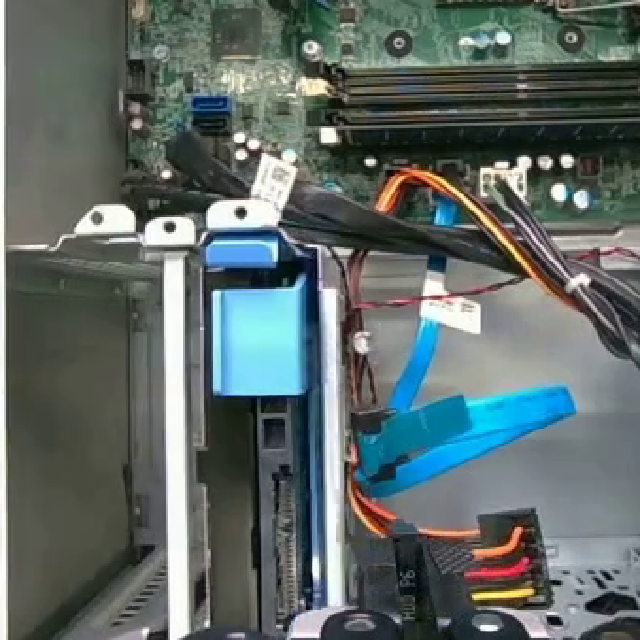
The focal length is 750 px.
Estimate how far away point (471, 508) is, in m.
0.335
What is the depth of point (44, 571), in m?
0.232
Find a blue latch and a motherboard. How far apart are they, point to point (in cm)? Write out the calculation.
Blue latch: pixel (423, 442), depth ~ 22.8 cm
Motherboard: pixel (363, 2), depth ~ 32.8 cm
Offset in the image plane ~ 17.3 cm
Depth offset = 32.8 - 22.8 = 10.0 cm
Straight-line distance = sqrt(offset in the image plane**2 + depth offset**2) = sqrt(17.3**2 + 10.0**2) = 20.0 cm
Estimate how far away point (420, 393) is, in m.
0.336
